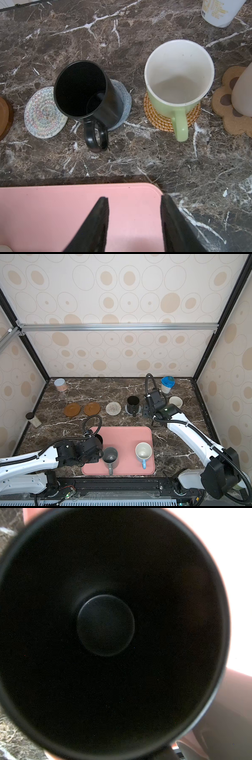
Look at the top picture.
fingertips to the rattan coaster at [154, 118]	19.4 cm
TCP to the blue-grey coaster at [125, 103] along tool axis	21.3 cm
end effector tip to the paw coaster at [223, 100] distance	24.8 cm
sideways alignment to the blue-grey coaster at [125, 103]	2.0 cm left
